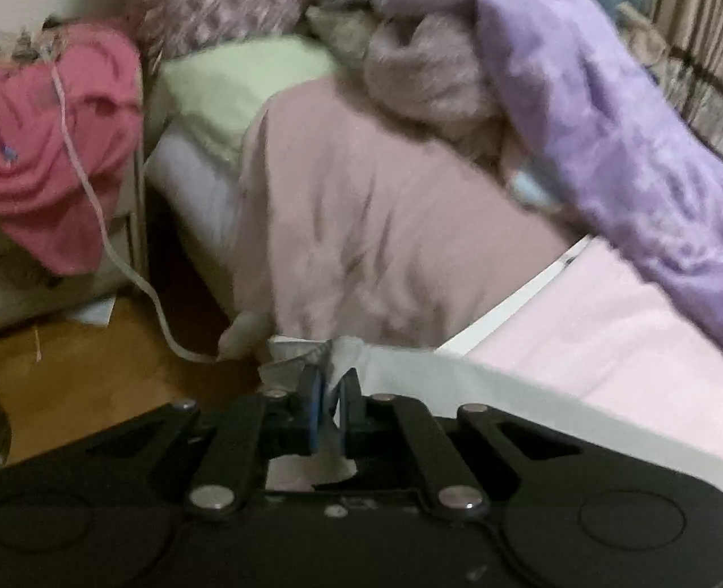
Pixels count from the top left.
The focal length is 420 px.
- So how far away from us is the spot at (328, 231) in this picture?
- 385 mm
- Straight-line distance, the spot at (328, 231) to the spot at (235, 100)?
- 203 mm
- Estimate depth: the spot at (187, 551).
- 47 mm
